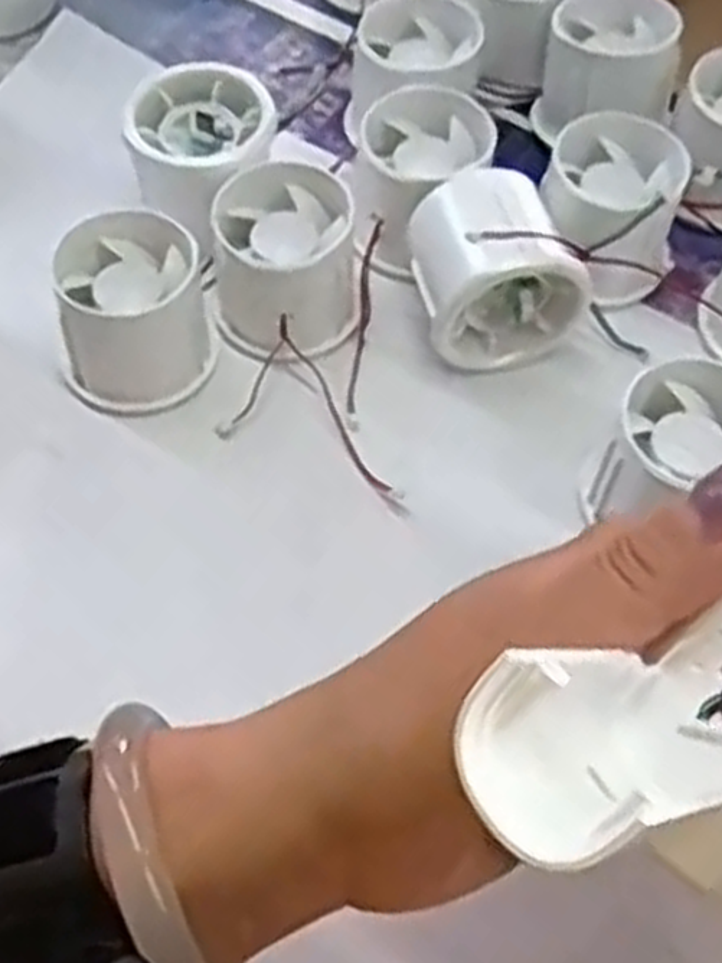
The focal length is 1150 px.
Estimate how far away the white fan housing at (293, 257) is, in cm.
42.3
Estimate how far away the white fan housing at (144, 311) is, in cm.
41.3
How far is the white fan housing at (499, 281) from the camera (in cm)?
41.4
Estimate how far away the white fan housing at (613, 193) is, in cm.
44.0
